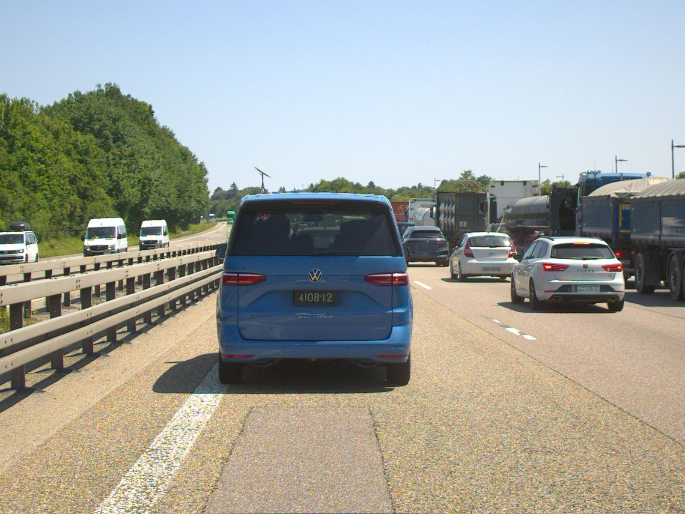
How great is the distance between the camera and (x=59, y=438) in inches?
420

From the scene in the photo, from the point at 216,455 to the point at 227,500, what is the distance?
1.55 metres

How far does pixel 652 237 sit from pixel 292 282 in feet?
77.8

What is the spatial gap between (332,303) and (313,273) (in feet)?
1.12

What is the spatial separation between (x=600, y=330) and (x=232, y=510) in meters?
15.2

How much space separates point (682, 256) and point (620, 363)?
19404 millimetres

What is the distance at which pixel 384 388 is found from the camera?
46.3ft

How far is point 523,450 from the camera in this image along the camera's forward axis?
33.5 ft

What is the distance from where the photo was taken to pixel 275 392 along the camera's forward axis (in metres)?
13.8

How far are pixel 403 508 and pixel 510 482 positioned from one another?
3.46ft

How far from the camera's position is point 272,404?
12.7 m

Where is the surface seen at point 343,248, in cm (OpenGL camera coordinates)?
(1, 8, -1346)

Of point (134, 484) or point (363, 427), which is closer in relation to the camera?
point (134, 484)

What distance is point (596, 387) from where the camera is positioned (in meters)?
14.4

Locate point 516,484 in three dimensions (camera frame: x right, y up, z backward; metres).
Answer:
(1.05, -1.36, -8.85)

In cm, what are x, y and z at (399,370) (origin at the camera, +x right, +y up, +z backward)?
(55, -109, -1419)

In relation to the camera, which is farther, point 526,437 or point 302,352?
point 302,352

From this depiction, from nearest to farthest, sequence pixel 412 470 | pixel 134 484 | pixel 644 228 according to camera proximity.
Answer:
pixel 134 484 → pixel 412 470 → pixel 644 228

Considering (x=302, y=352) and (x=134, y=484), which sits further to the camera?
(x=302, y=352)

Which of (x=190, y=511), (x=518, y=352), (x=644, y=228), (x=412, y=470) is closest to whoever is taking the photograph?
(x=190, y=511)

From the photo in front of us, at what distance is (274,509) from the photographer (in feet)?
26.3

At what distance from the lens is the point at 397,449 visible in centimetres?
1020

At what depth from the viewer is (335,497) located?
27.5ft
